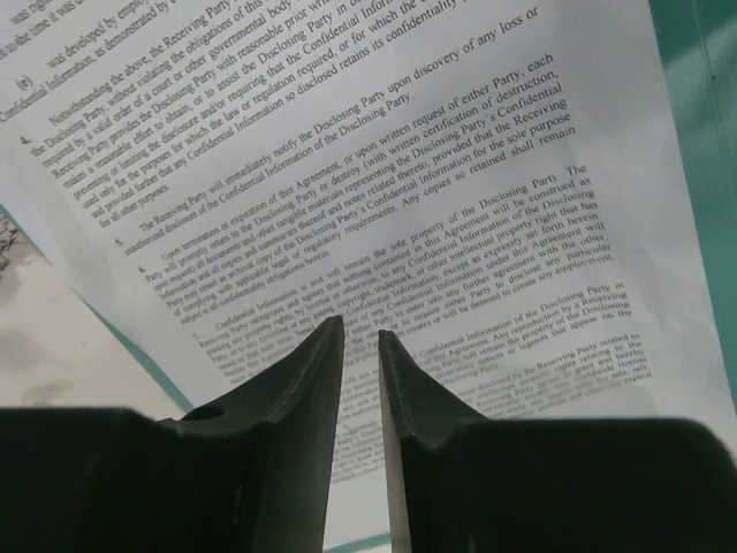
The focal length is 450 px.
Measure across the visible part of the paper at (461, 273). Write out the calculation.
Real span ≈ 24.6 cm
Opposite edges: (62, 273), (703, 273)
Apparent span = 703 − 62 = 641 px
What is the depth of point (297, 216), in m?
0.163
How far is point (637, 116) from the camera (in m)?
0.140
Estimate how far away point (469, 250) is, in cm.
16.4
